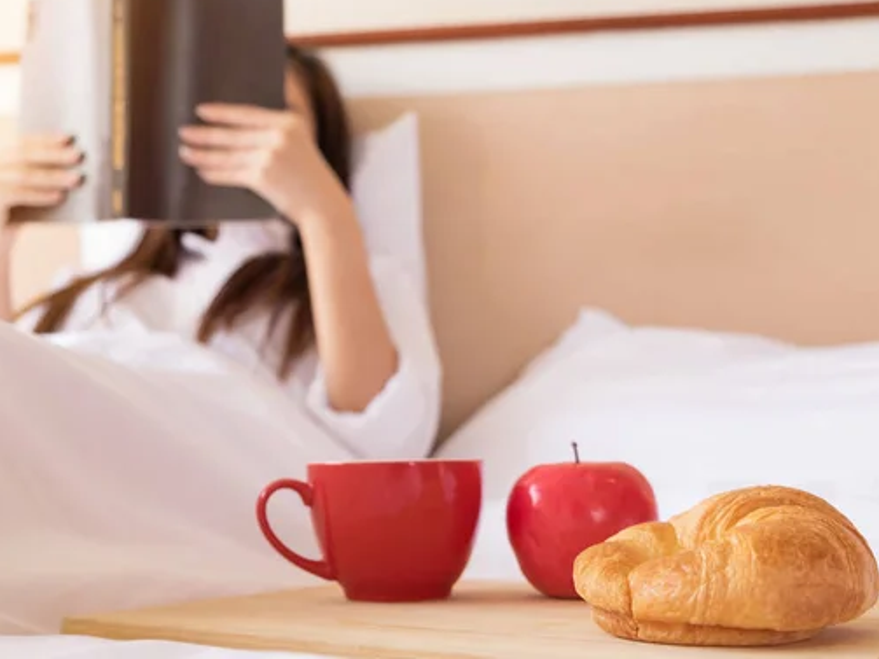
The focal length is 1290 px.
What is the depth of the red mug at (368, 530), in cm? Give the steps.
Edge pixels: (255, 513), (480, 513)
True size ≈ 11.6 cm
Size in pixels = 480 − 255 = 225 px
Distance = focal length × true size ÷ size in pixels = 1290 × 11.6 ÷ 225 = 66.5 cm
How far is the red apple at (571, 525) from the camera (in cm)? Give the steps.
Edge pixels: (526, 579), (637, 468)
True size ≈ 8.1 cm
Size in pixels = √((637 − 526)² + (579 − 468)²) = 157 px
Distance = focal length × true size ÷ size in pixels = 1290 × 8.1 ÷ 157 = 66.6 cm
